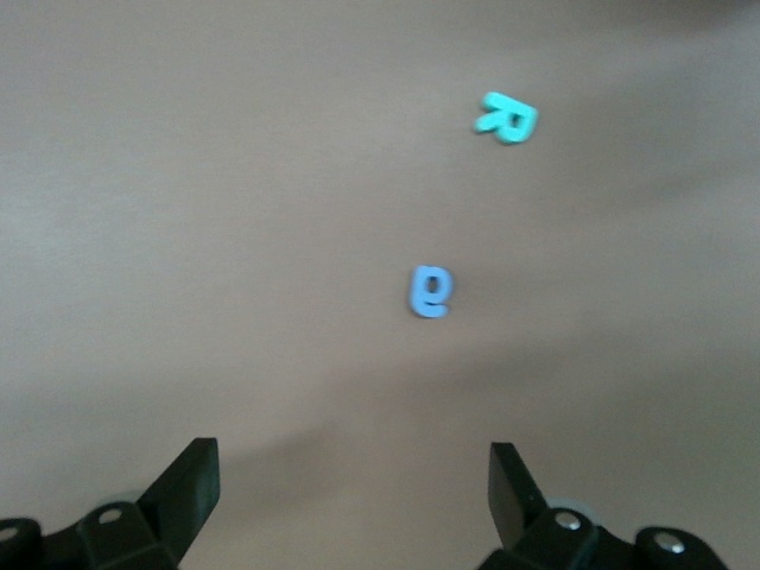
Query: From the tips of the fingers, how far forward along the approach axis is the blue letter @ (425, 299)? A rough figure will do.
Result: 14 centimetres
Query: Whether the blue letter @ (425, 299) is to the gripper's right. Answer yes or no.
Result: Yes
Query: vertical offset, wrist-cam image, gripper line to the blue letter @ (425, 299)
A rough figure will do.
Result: Up by 4 centimetres
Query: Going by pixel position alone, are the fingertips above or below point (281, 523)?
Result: Above
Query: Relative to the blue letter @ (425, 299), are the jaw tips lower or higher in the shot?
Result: Lower
